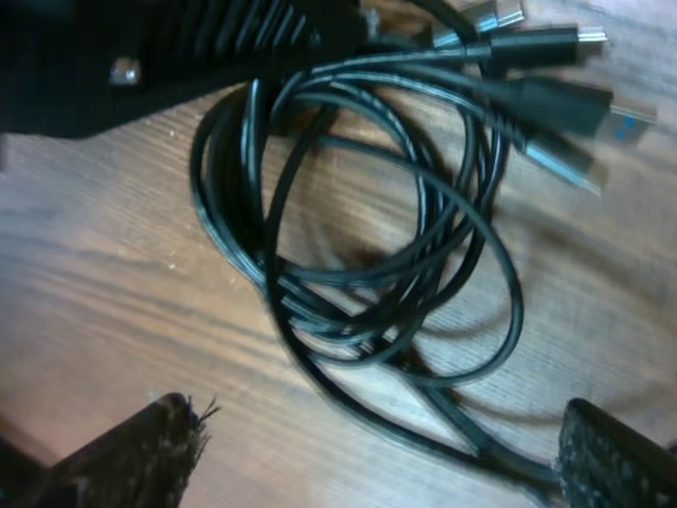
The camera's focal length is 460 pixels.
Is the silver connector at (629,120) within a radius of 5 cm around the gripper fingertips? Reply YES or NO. NO.
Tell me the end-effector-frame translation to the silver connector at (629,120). Right: 7.3 cm; up: 5.0 cm; forward: 6.9 cm.
